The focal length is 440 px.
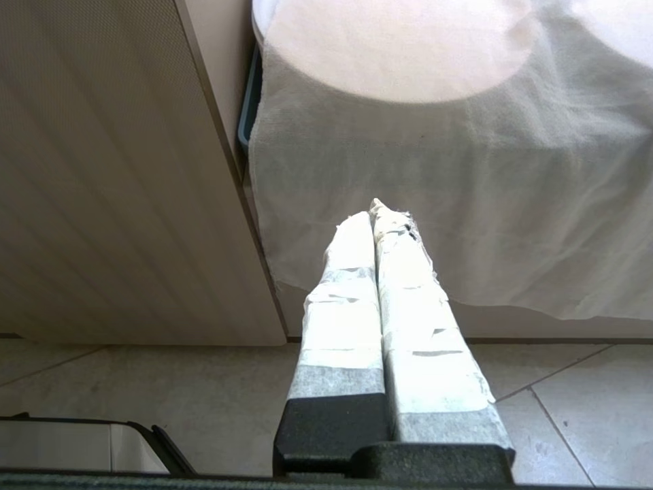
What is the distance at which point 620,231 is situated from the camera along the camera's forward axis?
38.8 cm

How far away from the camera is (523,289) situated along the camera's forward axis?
48.5 cm

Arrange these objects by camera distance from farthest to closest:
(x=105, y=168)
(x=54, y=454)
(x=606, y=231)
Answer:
(x=54, y=454) > (x=606, y=231) > (x=105, y=168)

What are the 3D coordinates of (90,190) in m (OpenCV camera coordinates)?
(-0.190, -0.044, 0.352)

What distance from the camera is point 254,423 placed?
65.0 cm

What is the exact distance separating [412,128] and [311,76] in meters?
0.083

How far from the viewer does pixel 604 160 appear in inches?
13.11

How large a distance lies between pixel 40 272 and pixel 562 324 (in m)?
0.663

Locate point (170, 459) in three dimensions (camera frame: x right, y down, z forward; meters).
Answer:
(-0.168, 0.231, 0.467)

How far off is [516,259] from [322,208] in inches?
8.24

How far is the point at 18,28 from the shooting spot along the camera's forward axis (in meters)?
0.230

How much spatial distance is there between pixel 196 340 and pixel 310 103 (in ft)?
1.503

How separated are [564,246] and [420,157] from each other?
0.616 feet

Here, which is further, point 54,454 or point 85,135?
point 54,454

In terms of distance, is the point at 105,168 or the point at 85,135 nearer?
the point at 85,135

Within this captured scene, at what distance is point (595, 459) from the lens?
1.952 ft

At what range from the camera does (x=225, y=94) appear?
1.025 ft

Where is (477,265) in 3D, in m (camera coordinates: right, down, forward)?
(0.156, 0.022, 0.443)

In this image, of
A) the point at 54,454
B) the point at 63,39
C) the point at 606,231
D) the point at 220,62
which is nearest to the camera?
the point at 63,39

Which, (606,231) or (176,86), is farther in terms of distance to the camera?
(606,231)

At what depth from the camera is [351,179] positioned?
351mm

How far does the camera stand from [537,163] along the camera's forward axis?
329mm

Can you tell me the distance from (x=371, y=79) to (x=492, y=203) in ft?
0.471
